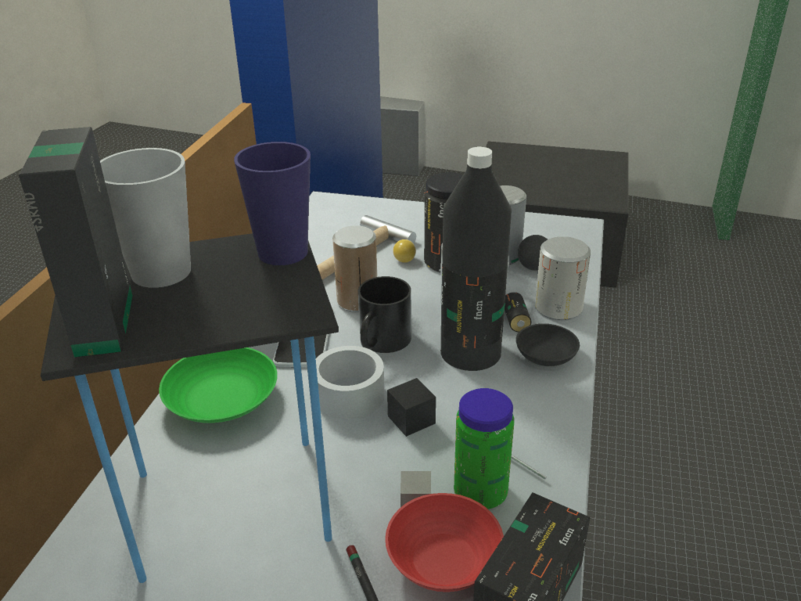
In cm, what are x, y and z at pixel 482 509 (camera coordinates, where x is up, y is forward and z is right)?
(-22.6, 84.9, 8.9)

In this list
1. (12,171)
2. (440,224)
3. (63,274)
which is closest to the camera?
(63,274)

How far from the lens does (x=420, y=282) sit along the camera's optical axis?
1299 mm

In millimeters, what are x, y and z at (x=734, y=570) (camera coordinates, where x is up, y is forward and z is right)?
(-651, 1893, 806)

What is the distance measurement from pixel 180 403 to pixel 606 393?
1693 millimetres

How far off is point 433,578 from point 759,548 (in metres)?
1.457

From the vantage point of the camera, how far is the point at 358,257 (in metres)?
1.173

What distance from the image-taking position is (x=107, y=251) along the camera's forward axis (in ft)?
2.122

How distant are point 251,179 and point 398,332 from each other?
459mm

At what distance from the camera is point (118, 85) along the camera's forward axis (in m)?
4.314

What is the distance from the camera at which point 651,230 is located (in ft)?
10.873

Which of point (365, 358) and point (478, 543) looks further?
point (365, 358)

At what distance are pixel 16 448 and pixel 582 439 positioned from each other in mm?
708

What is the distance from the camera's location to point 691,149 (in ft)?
11.106

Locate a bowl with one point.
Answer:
(442, 541)

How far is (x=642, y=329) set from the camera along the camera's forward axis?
2720 millimetres

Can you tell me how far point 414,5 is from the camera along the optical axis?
3.490 m

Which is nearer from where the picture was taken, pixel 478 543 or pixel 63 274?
pixel 63 274
